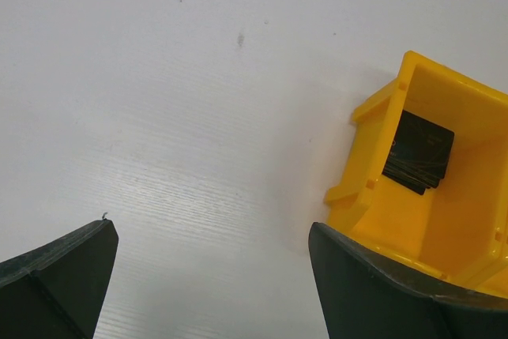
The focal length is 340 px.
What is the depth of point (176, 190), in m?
0.319
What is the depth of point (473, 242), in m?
0.278
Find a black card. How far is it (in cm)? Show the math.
Pixel: (420, 150)
Edges: (408, 188), (430, 121)
Apparent size = sqrt((430 - 408)^2 + (188 - 121)^2) = 71 px
Real size: about 7.1 cm
Distance = focal length * real size / apparent size = 340 * 7.1 / 71 = 34.0 cm
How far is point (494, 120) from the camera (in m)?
0.298
